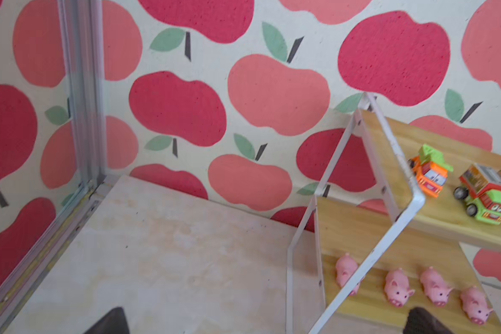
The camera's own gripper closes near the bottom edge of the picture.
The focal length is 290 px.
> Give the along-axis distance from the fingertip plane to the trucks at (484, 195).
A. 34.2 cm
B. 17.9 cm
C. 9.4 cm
B. 17.9 cm
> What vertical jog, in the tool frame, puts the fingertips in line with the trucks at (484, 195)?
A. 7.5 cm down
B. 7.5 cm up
A. 7.5 cm down
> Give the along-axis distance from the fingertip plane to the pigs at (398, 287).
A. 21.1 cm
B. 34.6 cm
A. 21.1 cm
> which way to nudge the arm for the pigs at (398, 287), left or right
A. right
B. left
A. right
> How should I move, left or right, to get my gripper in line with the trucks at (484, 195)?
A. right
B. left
A. right
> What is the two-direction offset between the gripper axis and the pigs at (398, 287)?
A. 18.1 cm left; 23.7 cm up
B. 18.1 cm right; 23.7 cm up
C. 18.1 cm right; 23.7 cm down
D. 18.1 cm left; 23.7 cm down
C. 18.1 cm right; 23.7 cm down
